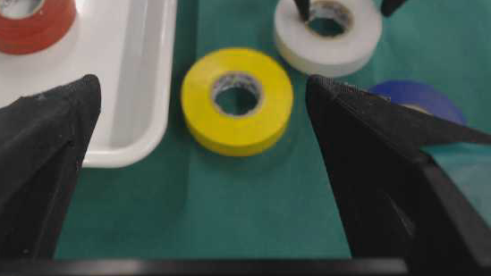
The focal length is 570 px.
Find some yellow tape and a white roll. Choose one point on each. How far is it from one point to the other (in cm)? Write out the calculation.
Yellow tape: pixel (225, 133), depth ≈ 36.7 cm
White roll: pixel (328, 56), depth ≈ 39.5 cm
Offset in the image plane ≈ 8.8 cm
Depth offset = 39.5 - 36.7 = 2.8 cm
Distance = sqrt(offset in the image plane^2 + depth offset^2) = sqrt(8.8^2 + 2.8^2) = 9.2 cm
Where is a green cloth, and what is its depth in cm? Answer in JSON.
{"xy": [466, 162], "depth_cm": 9.6}
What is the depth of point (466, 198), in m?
0.089
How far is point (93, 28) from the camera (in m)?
0.435
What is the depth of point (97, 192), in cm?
36.8
